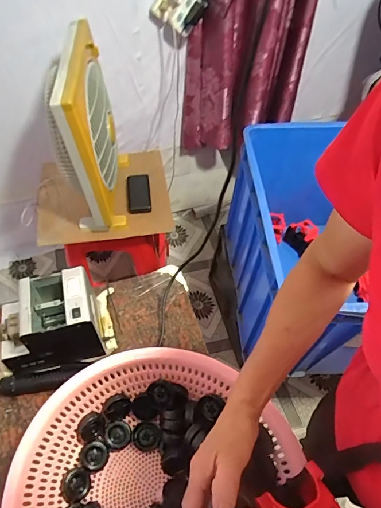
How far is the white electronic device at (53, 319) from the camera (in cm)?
69.0
